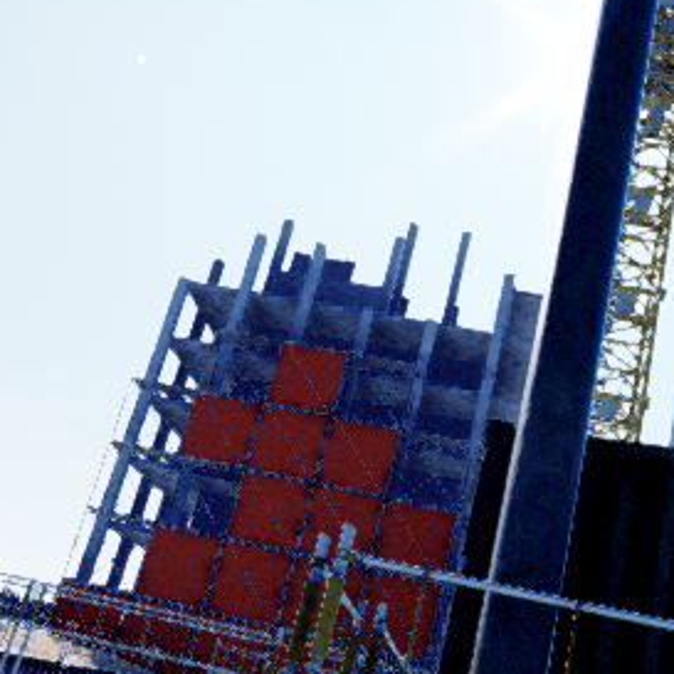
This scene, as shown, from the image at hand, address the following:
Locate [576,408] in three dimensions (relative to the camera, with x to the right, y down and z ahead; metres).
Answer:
(1.17, 0.37, 3.77)

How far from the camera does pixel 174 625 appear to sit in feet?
130

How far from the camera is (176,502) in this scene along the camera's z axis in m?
45.0

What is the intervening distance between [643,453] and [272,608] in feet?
124

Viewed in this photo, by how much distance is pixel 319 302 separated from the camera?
54.9 m

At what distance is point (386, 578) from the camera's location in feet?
129

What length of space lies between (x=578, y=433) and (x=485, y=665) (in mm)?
1200

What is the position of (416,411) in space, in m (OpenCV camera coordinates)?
(4.68, 4.59, 45.81)

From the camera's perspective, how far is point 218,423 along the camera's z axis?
44.8 m

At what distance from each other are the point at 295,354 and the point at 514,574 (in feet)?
141

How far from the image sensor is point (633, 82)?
183 inches

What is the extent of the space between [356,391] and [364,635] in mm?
16484

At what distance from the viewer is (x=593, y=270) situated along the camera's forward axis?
161 inches

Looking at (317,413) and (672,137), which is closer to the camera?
(672,137)

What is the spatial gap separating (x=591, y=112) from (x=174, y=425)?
164ft

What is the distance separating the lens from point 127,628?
3994cm

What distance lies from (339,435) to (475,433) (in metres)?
7.87

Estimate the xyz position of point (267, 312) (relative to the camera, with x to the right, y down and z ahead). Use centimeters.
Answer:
(-435, -114, 5265)

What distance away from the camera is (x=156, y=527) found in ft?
139
